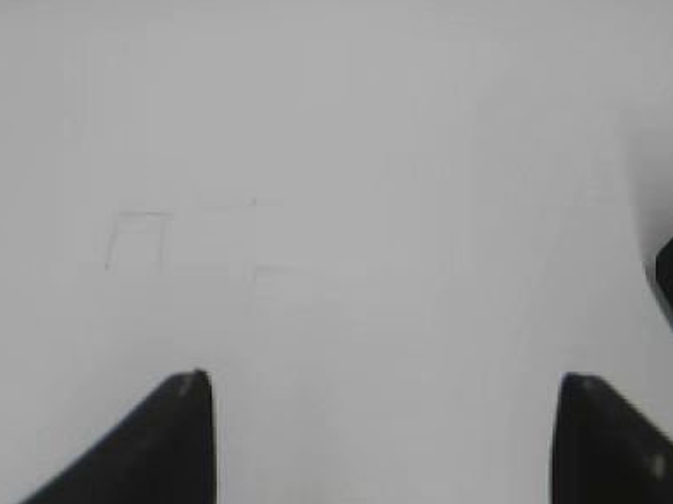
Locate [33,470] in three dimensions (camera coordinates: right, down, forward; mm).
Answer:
(-104, 75, 301)

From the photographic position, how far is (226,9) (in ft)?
1.50

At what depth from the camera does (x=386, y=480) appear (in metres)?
0.30

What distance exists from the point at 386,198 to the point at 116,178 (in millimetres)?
121

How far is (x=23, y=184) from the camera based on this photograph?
1.236ft

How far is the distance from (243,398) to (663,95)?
0.26m

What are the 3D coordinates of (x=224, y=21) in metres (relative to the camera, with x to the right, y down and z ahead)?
(-0.060, -0.124, 0.452)

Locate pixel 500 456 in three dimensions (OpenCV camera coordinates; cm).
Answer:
(5.8, 7.2, 30.2)

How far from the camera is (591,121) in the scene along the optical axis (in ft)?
1.33

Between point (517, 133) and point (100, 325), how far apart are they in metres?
0.21

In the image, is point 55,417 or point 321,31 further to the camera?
point 321,31

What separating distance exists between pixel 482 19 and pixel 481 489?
0.871ft

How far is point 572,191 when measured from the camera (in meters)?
0.38

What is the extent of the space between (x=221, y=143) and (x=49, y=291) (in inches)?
4.05

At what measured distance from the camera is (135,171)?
0.38 metres

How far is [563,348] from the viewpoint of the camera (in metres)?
0.33

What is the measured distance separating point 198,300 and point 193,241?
3.0cm

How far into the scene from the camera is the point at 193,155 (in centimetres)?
38.9

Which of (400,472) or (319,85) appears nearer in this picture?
(400,472)

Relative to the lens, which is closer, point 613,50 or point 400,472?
point 400,472

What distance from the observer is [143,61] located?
1.410ft
